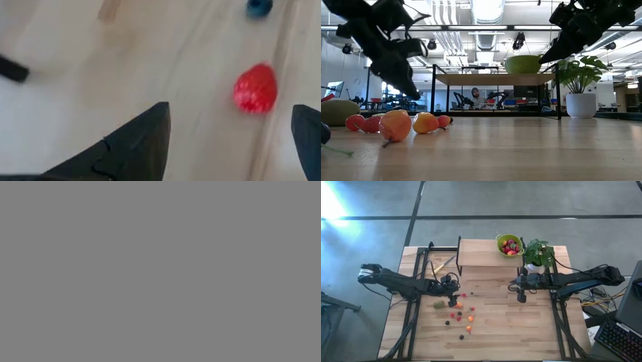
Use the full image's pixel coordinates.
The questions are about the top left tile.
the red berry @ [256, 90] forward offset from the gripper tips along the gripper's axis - 0.038 meters
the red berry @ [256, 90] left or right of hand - Right
